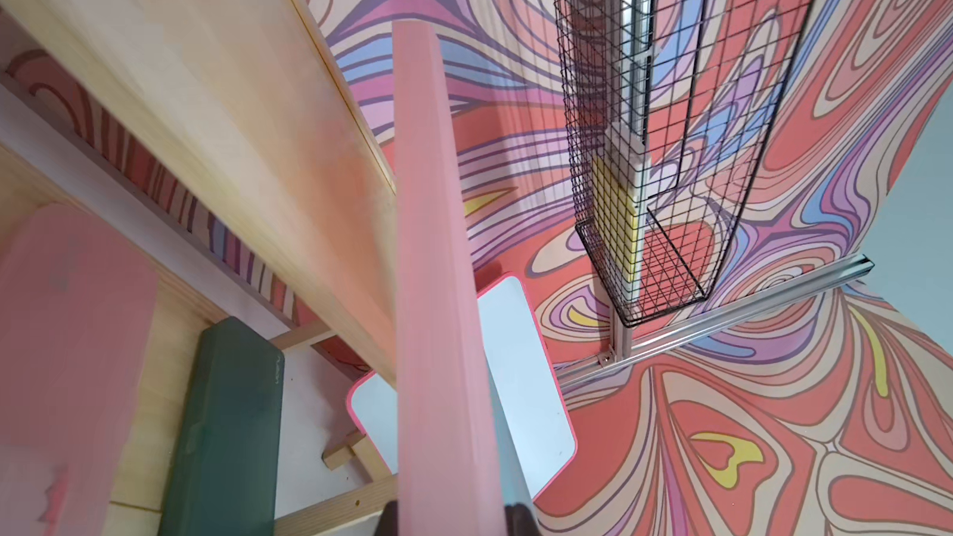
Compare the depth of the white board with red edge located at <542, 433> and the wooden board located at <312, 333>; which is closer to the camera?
Going with the wooden board.

